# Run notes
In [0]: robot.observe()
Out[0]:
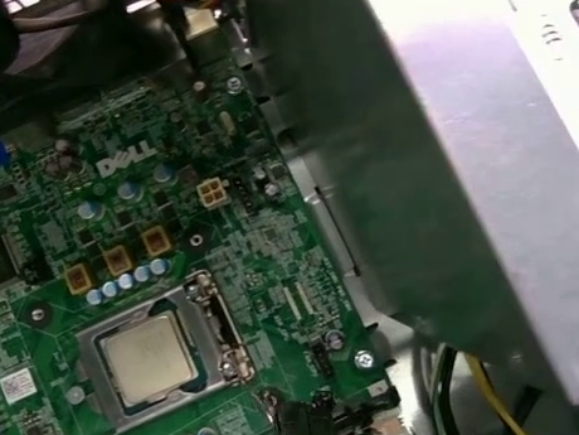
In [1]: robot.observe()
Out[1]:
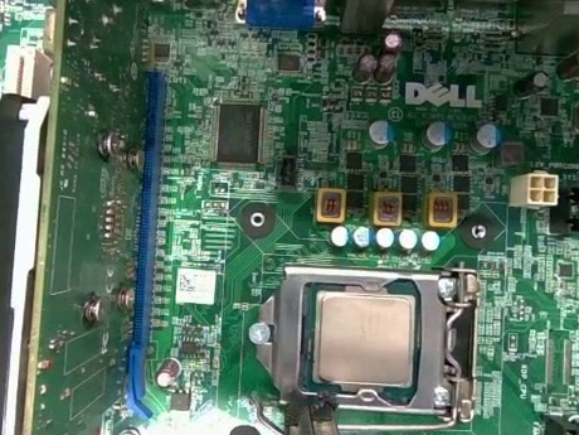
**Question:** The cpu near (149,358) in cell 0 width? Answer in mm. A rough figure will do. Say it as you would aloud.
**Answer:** thirty-two millimetres

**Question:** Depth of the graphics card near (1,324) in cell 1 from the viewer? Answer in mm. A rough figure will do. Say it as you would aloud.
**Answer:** ninety-nine millimetres

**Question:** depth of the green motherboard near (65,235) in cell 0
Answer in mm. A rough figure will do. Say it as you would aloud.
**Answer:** two hundred eighteen millimetres

